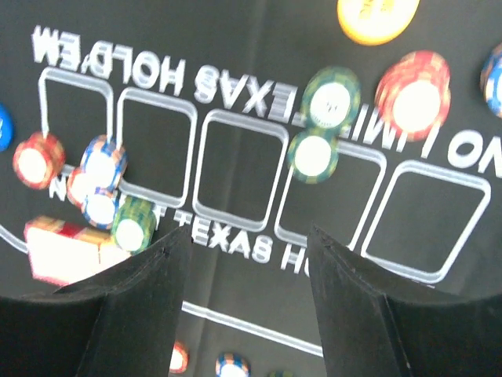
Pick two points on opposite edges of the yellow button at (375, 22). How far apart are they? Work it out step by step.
Real span ≈ 4.4 cm
Endpoints: (339, 22), (409, 22)
Span in the image = 409 − 339 = 70 px
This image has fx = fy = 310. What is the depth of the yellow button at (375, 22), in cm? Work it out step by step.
Depth = focal length × real span / span in the image = 310 × 4.4 / 70 = 19.5 cm
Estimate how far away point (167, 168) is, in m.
0.28
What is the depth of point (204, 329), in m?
0.36
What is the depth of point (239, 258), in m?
0.30
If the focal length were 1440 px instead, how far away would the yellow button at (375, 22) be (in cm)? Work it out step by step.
Depth = focal length × real span / span in the image = 1440 × 4.4 / 70 = 90.5 cm
